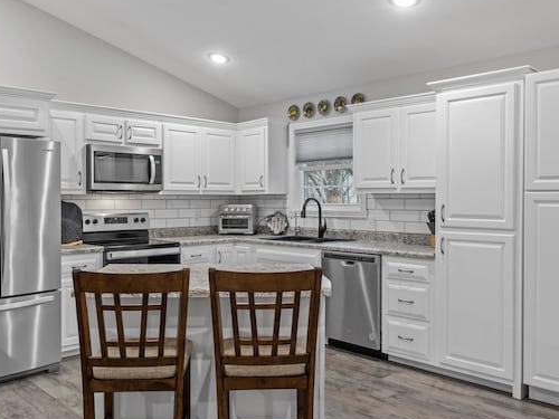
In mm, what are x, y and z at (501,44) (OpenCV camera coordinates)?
(1653, -1236, 3874)

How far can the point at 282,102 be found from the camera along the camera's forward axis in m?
5.71

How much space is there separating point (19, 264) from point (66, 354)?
0.95 metres

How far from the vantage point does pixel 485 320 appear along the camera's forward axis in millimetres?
3542

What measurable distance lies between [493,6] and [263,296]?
257cm

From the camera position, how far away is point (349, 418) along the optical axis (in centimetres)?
305

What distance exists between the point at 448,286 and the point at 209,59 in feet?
10.0

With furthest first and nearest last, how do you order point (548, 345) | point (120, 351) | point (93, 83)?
1. point (93, 83)
2. point (548, 345)
3. point (120, 351)

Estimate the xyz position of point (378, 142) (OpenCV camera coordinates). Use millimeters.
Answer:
(857, -583, 4461)

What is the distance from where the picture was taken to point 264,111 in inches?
232

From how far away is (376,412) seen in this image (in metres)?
3.13

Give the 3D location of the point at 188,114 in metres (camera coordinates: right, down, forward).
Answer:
(-1.02, -1.06, 5.64)

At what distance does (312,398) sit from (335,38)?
10.1ft

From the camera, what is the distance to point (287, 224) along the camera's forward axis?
5.62 metres

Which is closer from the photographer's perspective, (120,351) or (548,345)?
(120,351)

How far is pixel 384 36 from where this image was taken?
4.05 m

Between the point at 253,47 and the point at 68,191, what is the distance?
6.85 feet

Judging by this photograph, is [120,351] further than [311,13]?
No

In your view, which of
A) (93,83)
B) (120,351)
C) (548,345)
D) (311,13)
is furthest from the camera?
(93,83)

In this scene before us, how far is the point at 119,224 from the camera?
15.7 feet

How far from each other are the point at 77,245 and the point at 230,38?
224 centimetres

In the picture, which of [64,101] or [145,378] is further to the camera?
[64,101]

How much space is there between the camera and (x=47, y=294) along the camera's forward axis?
376cm
